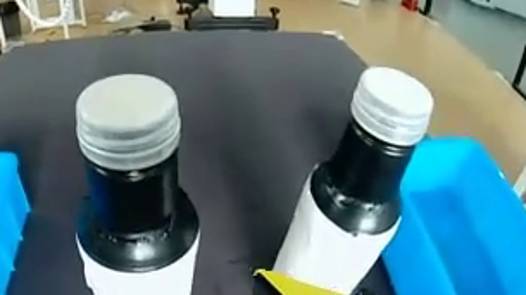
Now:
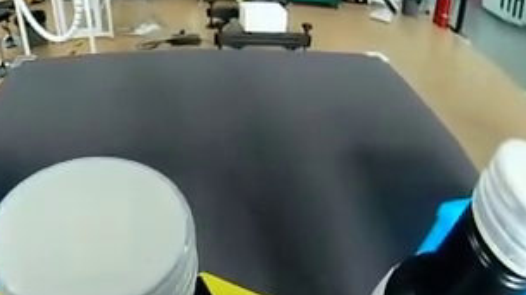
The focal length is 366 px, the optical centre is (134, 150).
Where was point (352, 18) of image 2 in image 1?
[320, 1]
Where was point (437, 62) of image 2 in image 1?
[404, 43]
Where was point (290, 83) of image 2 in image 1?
[252, 59]
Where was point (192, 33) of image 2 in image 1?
[162, 19]
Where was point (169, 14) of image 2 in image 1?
[140, 1]
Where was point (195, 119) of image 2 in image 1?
hidden
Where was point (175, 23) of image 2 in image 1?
[145, 9]
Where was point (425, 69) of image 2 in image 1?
[392, 50]
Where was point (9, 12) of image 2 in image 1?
out of view
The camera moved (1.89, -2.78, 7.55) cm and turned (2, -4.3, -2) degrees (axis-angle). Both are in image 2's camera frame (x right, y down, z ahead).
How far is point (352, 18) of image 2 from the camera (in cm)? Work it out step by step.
Same point in image 1: (320, 1)
Lens distortion: too large to triangulate
Depth by eye ≈ 295.9 cm
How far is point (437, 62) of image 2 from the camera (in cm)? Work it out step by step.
Same point in image 1: (404, 43)
Lens distortion: too large to triangulate
Depth by eye ≈ 215.4 cm
